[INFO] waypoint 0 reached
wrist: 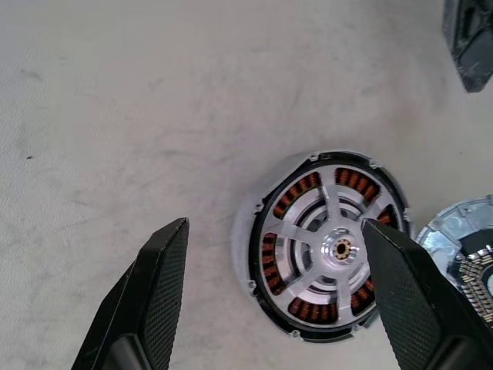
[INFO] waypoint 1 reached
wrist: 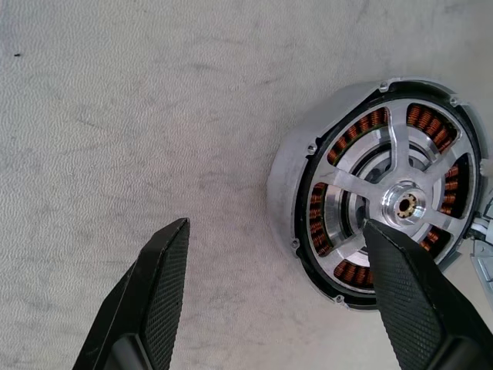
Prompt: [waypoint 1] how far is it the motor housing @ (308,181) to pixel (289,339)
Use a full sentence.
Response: The distance of the motor housing @ (308,181) from pixel (289,339) is about 9.0 cm.

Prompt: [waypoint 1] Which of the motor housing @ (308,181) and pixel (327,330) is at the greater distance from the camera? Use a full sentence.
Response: Of the motor housing @ (308,181) and pixel (327,330), the one with the larger depth is pixel (327,330).

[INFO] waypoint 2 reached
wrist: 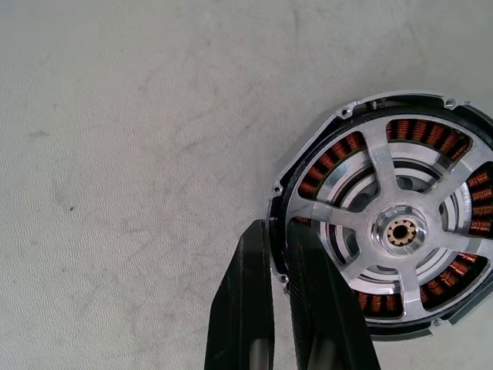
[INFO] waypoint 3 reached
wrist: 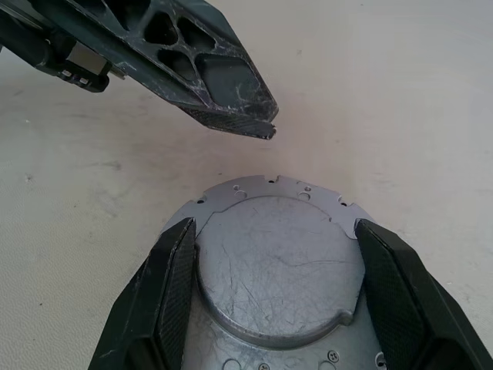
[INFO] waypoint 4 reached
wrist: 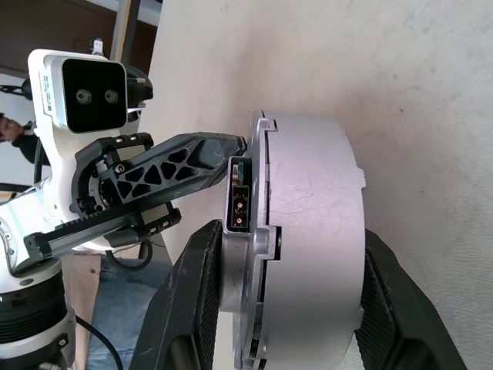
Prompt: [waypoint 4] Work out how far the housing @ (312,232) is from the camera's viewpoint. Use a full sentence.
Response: As far as I can tell, the housing @ (312,232) is 6.9 cm from the camera.

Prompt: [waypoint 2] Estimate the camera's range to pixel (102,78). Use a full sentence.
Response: The z-distance from the camera to pixel (102,78) is 13.3 cm.

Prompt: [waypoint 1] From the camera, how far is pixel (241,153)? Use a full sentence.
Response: Along the camera's viewing axis, pixel (241,153) is 12.4 cm out.

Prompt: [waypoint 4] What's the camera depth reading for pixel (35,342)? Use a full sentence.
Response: Pixel (35,342) appears at a camera distance of 22.9 cm.

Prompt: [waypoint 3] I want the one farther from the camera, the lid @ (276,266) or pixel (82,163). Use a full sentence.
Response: Given the lid @ (276,266) and pixel (82,163), the farther one from the lens is pixel (82,163).

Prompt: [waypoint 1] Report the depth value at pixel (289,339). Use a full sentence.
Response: The z-distance from the camera to pixel (289,339) is 15.4 cm.

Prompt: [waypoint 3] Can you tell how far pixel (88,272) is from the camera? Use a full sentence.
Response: The distance between the lens and pixel (88,272) is 12.2 cm.

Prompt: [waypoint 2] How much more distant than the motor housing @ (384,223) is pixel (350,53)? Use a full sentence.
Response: Depth-wise, pixel (350,53) exceeds the motor housing @ (384,223) by 3.2 cm.

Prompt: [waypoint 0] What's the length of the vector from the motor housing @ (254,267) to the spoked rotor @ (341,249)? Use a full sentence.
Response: In the real scene, the motor housing @ (254,267) and the spoked rotor @ (341,249) are separated by 4.4 cm, point to point.

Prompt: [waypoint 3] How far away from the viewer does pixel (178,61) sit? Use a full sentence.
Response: In camera coordinates, pixel (178,61) has a depth of 8.2 cm.

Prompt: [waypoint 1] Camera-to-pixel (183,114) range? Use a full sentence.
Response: The image puts pixel (183,114) at a depth of 11.4 cm.

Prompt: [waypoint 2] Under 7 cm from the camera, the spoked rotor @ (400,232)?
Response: No

